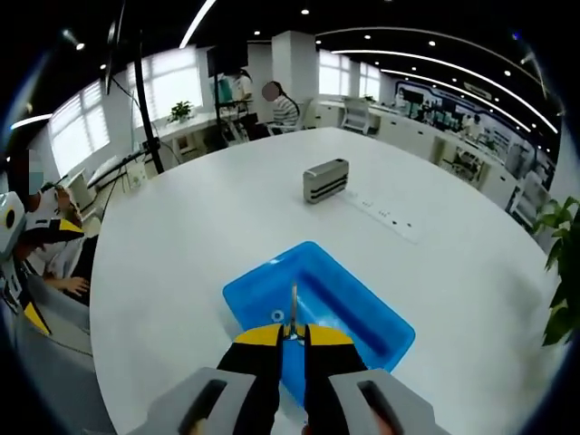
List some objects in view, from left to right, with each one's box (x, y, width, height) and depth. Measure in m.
green potted plant: [168, 102, 23, 20], 2.005 m
blue plastic tray: [223, 242, 192, 164], 0.224 m
office chair: [266, 98, 48, 38], 1.889 m
metal ring: [271, 310, 14, 13], 0.208 m
grey metal box: [303, 159, 46, 45], 0.350 m
white power strip: [336, 189, 84, 55], 0.354 m
office chair: [341, 97, 30, 38], 2.261 m
black monitor: [403, 90, 20, 14], 3.185 m

